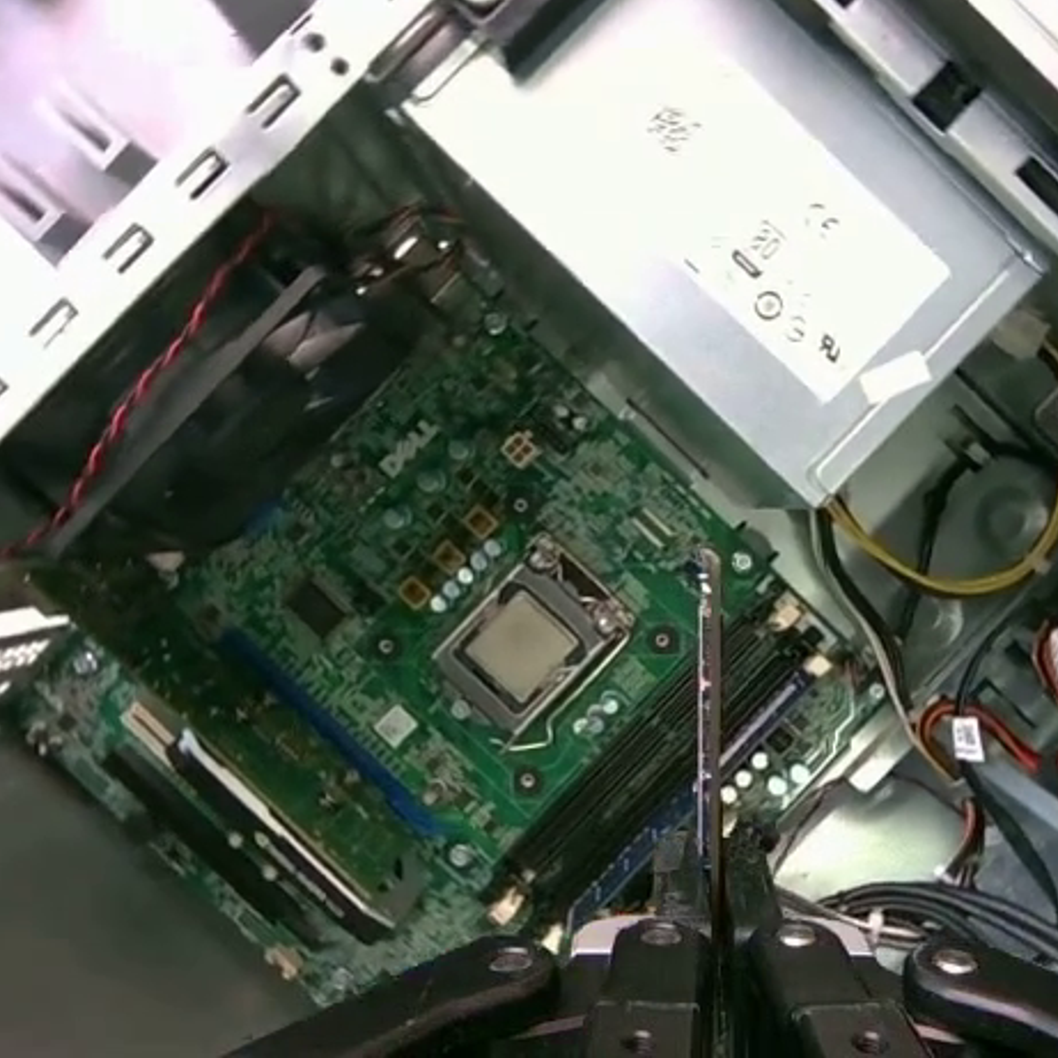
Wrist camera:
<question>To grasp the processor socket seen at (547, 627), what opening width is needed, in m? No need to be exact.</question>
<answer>0.07 m or so.</answer>
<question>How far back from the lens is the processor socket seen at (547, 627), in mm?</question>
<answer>344 mm, roughly.</answer>
